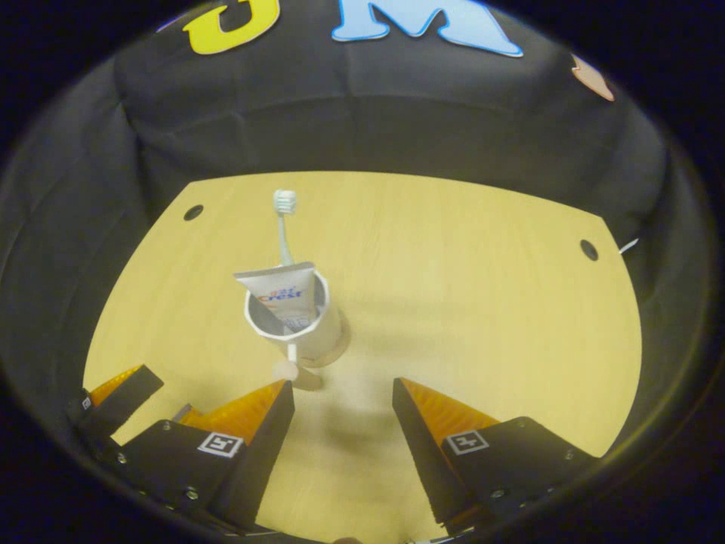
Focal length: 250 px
[request] If you measured straight from point 246,341 to point 402,414 with a ruler, what would you get (cm)? Tell me briefly.
[reply] ~23.2 cm
[request] Where along the depth axis is point 439,285, counting from the camera (cm)? Tell me briefly.
[reply] Around 31.1 cm.
[request] Distance from point 321,388 to the wooden desk at 465,302 (cm)? Tell me briefly.
[reply] About 21.4 cm.
[request] Of the two, point 321,388 and point 353,284, which is closest to the camera? Tell me briefly.
[reply] Closer: point 321,388
[request] Given point 246,341 and point 402,414, return the one farther from the camera. Tell me briefly.
[reply] Looks like point 246,341.
[request] How much distance separates the camera from the wooden desk at 465,302 (cm)? Answer in a sentence.
[reply] It's 29.4 cm away.
[request] Let me know the depth of point 160,332. (in cm) Answer in a sentence.
[reply] It's 27.7 cm away.
[request] From the viewpoint of this shot, is point 504,166 under 20 cm away? Return a boolean.
[reply] false
